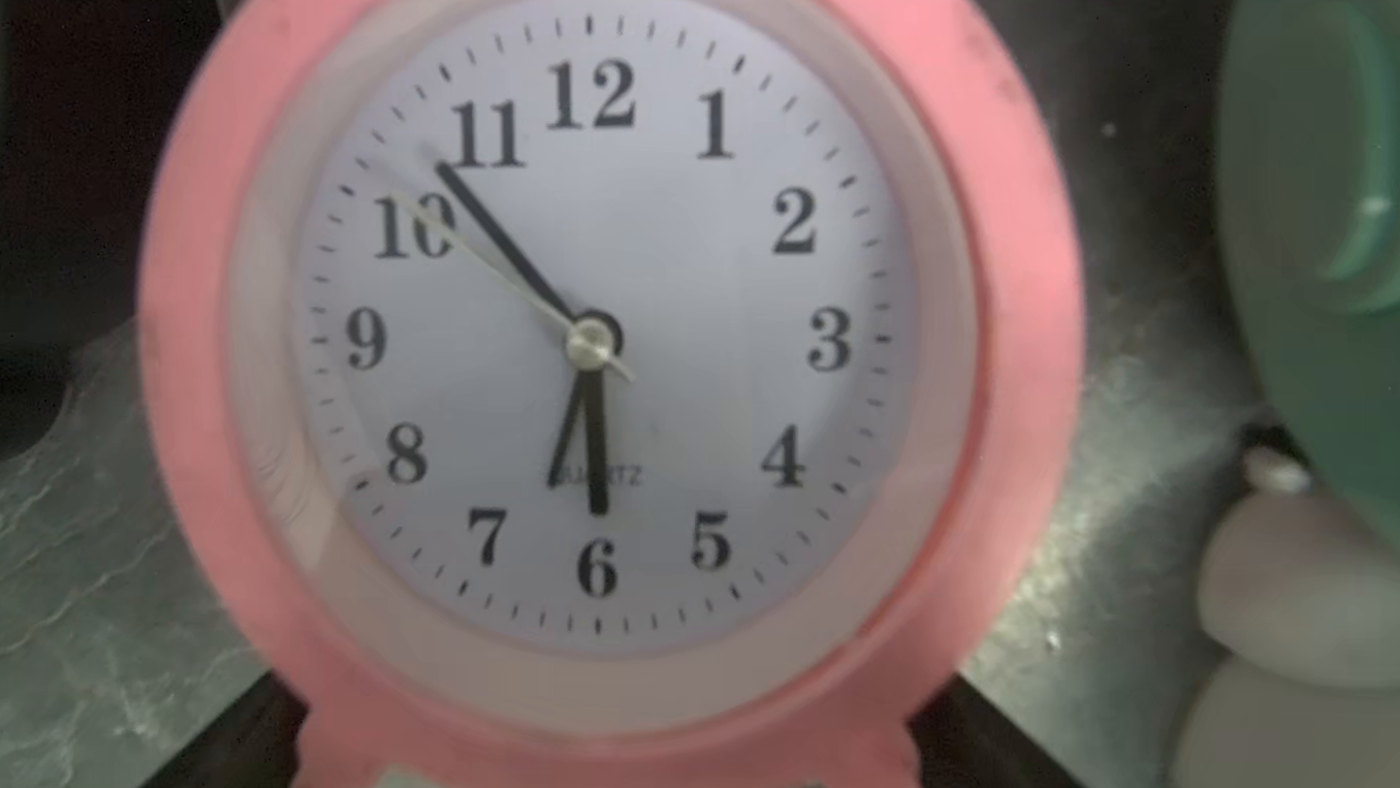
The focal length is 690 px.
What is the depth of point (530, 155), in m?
0.082
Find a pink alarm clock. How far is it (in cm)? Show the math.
Pixel: (610, 284)
Opposite edges: (143, 264), (1081, 303)
Size in pixels = √((1081 − 143)² + (303 − 264)²) = 939 px
Real size ≈ 10.2 cm
Depth = focal length × real size ÷ size in pixels = 690 × 10.2 ÷ 939 = 7.5 cm
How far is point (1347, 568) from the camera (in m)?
0.095
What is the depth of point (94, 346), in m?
0.124
